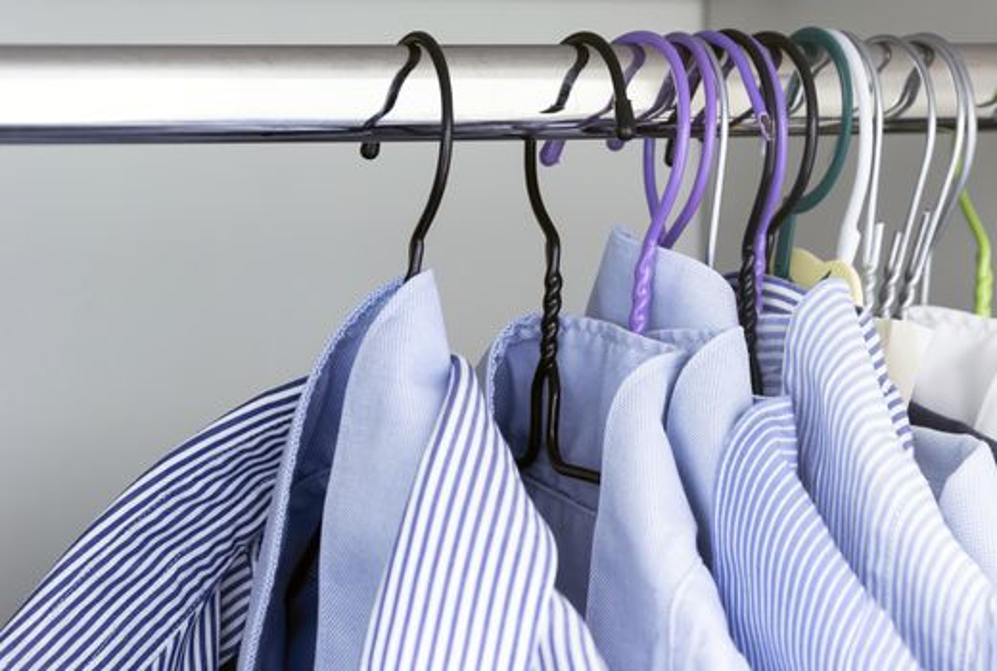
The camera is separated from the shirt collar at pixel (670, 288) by 23.8 inches.
